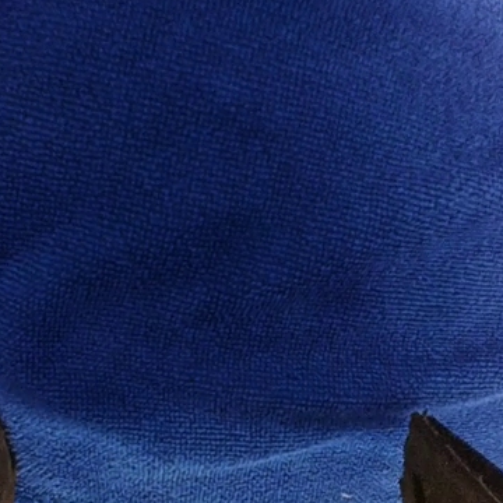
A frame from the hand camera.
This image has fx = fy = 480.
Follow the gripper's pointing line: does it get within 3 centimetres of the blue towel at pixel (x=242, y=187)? no
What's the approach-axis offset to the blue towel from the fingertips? About 1.6 centimetres.
